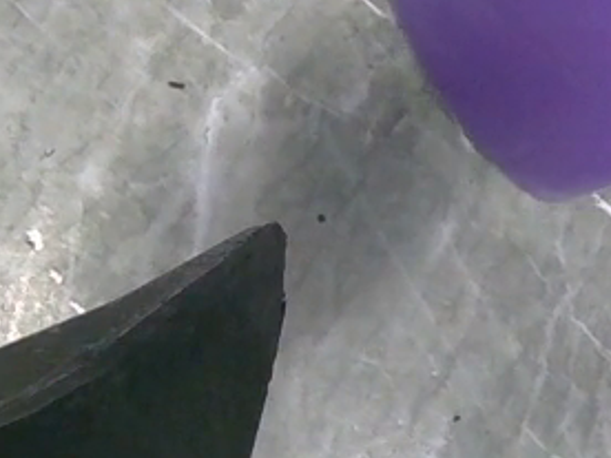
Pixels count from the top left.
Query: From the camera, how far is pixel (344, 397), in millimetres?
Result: About 266 millimetres.
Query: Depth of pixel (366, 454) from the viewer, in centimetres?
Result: It's 26.7 centimetres away.
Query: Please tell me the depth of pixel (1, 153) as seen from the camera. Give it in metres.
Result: Roughly 0.257 metres from the viewpoint.
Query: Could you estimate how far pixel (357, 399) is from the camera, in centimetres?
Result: Roughly 26.6 centimetres from the viewpoint.
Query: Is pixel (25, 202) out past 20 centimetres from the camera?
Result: Yes.
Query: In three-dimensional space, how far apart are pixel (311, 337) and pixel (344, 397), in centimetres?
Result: approx 1.8 centimetres
